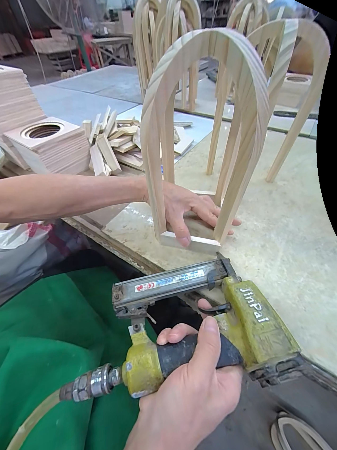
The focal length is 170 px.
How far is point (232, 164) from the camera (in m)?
0.185
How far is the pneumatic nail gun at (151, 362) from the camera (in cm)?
19.8
